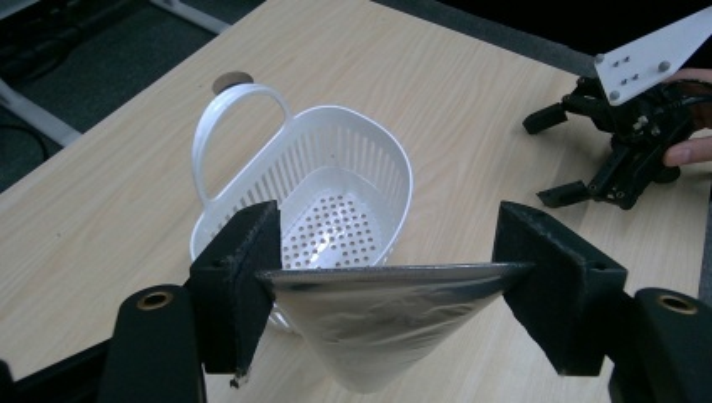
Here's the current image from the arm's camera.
The surface at <26, 183>: more than 0.58 metres from the lens or not? (Y/N)
N
Please give distance of the surface at <146, 316> from the surface at <408, 47>. (in m) Number only.
0.492
At what distance from the camera does the surface at <121, 68> appear in m? Number only.
1.455
From the camera, how far is the surface at <146, 316> in m? Number only.
0.061
